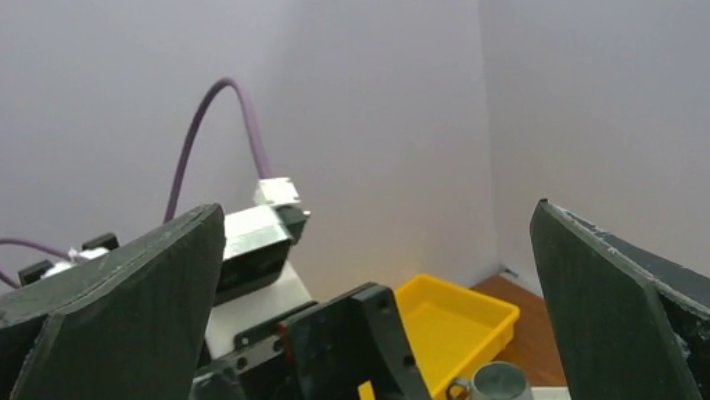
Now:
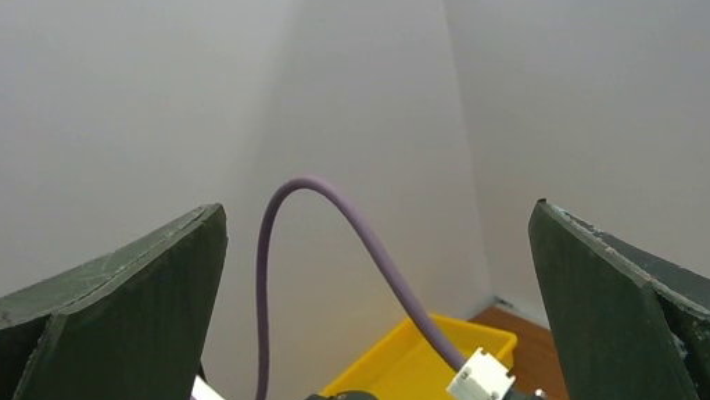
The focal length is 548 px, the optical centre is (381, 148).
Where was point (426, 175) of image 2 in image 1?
[441, 138]
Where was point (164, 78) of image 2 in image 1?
[172, 18]
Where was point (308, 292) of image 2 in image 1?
[311, 248]
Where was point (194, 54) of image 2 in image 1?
out of view
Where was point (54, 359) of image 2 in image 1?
on the gripper
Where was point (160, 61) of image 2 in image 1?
[169, 0]
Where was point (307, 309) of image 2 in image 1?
[309, 265]
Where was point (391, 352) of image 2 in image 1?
hidden
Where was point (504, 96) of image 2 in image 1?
[529, 61]
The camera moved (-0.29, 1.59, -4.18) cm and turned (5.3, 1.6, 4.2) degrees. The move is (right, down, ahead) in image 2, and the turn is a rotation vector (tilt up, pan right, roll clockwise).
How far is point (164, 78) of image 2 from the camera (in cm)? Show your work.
Match in image 1: (172, 18)
Lens distortion: small
Corrected for the turn = (172, 18) rotated by (-5.3, -1.6, -4.2) degrees = (151, 85)
Disparity in x = 151 - 164 = -13 px
Pixels from centre = 151 - 381 = -230 px
Depth = (focal length * move right - pixels from centre * move ahead) / disparity = (548 * (-0.29) - (-230) * (-4.18)) / (-13) = (-158.92 - 961.4) / (-13) = -1120.32 / (-13) = 86.2 cm
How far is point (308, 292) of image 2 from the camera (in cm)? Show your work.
Match in image 1: (311, 248)
Lens distortion: small
Corrected for the turn = (311, 248) rotated by (-5.3, -1.6, -4.2) degrees = (303, 307)
Disparity in y = 307 - 292 = 15 px
Pixels from centre = 307 - 148 = 159 px
Depth = (focal length * move down - pixels from centre * move ahead) / disparity = (548 * 1.59 - 159 * (-4.18)) / 15 = (871.32 - (-664.62)) / 15 = 1535.94 / 15 = 102.4 cm
